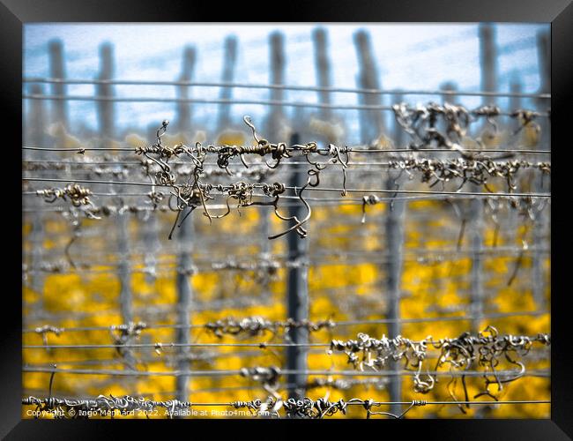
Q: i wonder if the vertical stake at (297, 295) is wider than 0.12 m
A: No
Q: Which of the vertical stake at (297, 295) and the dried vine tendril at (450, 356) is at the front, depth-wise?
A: I'd say the dried vine tendril.
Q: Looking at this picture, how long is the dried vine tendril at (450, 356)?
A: Roughly 0.49 m.
